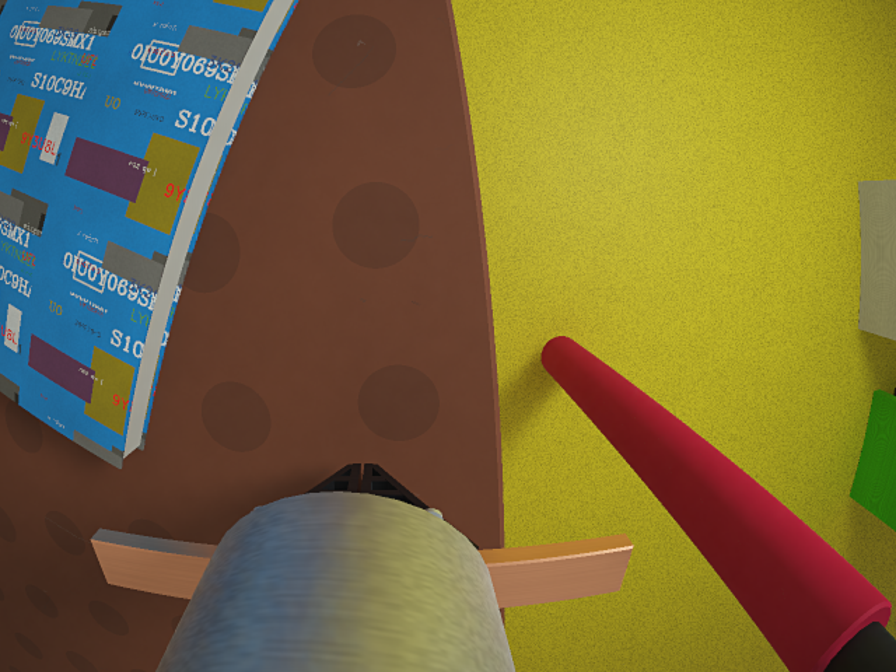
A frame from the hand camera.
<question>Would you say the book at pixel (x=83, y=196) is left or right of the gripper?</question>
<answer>left</answer>
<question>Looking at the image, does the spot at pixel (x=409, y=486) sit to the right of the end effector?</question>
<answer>Yes</answer>
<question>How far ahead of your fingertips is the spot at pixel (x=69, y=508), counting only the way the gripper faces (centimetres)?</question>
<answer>2</answer>
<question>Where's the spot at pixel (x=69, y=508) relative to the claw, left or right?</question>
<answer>left</answer>
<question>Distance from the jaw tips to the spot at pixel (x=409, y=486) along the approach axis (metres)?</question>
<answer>0.01</answer>
